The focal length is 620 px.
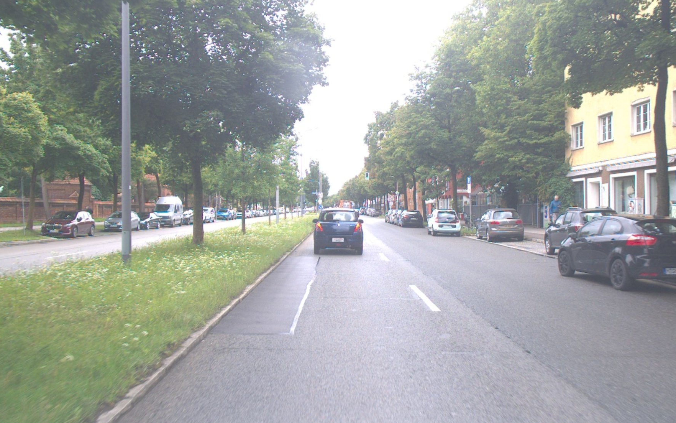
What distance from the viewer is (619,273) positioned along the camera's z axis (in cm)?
1224

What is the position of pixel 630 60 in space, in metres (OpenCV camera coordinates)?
(7.37, -3.61, 15.34)

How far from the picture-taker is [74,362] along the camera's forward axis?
4837 millimetres

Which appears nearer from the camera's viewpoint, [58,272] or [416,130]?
[58,272]

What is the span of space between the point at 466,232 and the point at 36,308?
31.5 m

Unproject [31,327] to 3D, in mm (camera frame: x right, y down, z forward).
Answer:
(-3409, 1223, 6974)

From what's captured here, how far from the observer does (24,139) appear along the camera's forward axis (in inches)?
1178

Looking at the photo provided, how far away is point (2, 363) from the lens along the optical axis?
510 cm

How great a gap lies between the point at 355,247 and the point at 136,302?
12678 mm

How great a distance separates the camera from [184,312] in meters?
7.45

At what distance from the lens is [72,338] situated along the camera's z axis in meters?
6.21

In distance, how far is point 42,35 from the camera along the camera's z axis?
837 centimetres

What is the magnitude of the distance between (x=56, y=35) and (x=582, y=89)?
13.2 meters

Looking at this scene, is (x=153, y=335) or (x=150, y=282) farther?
(x=150, y=282)

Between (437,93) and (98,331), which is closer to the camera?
(98,331)

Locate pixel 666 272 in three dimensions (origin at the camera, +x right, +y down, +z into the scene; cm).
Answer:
(627, 112, 1166)

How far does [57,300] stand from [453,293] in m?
6.40

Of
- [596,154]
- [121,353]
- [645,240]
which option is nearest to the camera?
[121,353]

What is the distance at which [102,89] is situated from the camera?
14035mm

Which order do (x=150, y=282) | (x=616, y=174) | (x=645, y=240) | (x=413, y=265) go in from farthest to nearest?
(x=616, y=174) > (x=413, y=265) > (x=645, y=240) > (x=150, y=282)

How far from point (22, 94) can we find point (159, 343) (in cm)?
2979

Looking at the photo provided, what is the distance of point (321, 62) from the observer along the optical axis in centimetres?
1690

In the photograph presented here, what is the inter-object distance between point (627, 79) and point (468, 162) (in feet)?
96.7
